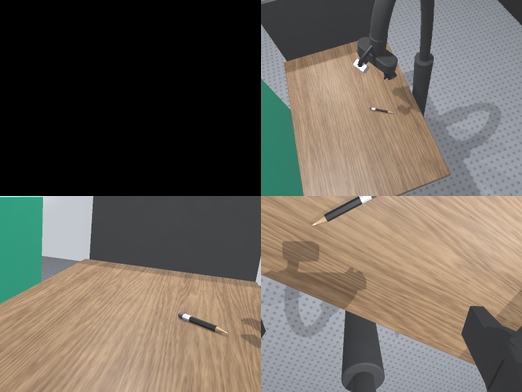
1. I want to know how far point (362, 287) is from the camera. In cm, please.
34.7 centimetres.
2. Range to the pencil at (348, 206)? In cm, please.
27.5 centimetres.
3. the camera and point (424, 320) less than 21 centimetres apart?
No.
